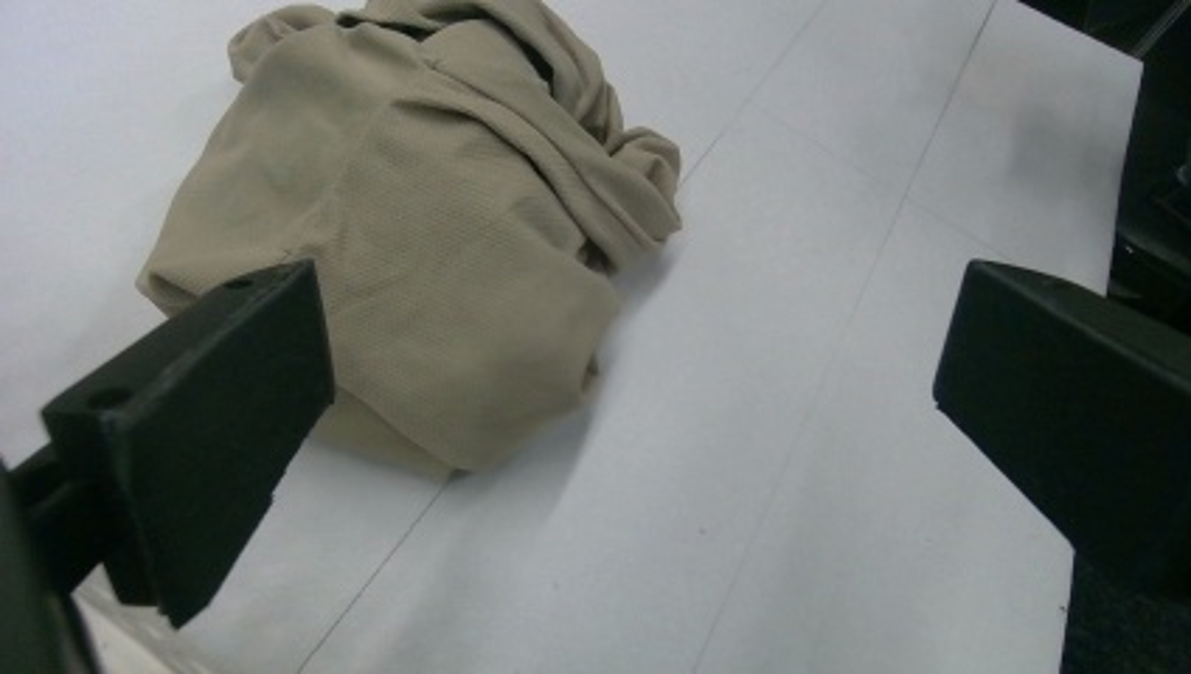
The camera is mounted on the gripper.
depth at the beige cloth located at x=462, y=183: 15 cm
